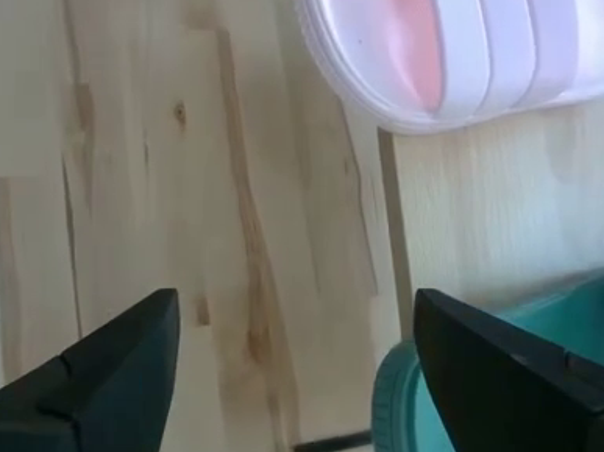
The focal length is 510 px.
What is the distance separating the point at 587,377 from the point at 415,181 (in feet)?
0.656

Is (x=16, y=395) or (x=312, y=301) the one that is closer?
(x=16, y=395)

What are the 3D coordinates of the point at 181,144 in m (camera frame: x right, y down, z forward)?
(-0.088, -0.060, 0.367)

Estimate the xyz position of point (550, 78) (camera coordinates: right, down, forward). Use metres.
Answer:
(0.113, -0.067, 0.241)

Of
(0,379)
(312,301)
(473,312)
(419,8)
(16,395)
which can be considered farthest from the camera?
(312,301)

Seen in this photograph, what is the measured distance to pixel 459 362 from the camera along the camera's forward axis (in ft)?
0.298

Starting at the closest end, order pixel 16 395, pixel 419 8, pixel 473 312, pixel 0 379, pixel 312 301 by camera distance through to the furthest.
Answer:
pixel 16 395 → pixel 473 312 → pixel 419 8 → pixel 0 379 → pixel 312 301

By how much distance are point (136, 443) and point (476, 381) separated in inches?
2.19

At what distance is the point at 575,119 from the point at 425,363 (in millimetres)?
293

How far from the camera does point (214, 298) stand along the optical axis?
1.183ft

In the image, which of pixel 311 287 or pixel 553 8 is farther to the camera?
pixel 311 287

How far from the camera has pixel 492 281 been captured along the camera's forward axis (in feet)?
0.919

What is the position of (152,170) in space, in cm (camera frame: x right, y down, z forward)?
(-10.6, -3.9, 35.4)

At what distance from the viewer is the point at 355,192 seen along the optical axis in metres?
0.435

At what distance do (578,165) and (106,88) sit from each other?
0.316 m

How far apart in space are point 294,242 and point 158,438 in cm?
31.0

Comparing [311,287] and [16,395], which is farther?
[311,287]

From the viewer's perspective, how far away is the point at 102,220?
1.088ft

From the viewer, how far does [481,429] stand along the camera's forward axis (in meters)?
0.085

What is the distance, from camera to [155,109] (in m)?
0.362

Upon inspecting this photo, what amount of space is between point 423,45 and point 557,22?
63 mm

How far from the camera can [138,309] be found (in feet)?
0.307

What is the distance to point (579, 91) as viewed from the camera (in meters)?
0.299
